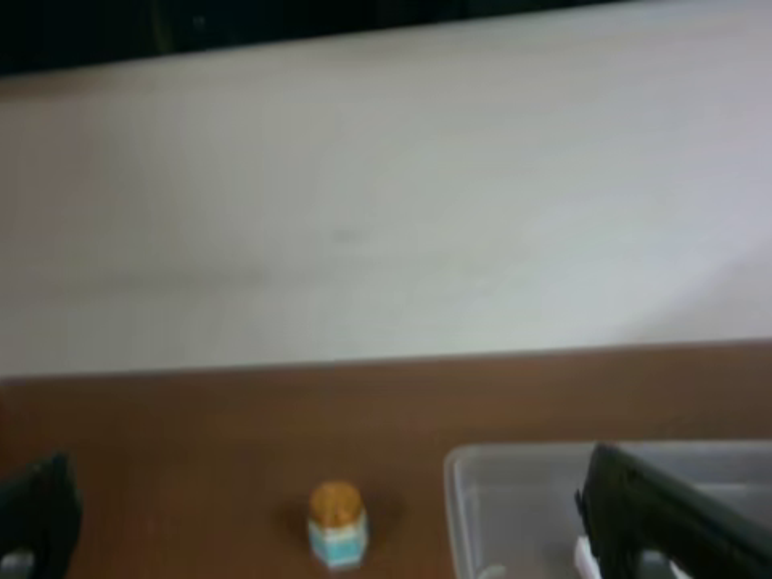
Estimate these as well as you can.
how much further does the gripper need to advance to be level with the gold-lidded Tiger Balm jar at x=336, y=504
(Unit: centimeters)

Still 20.5 cm.

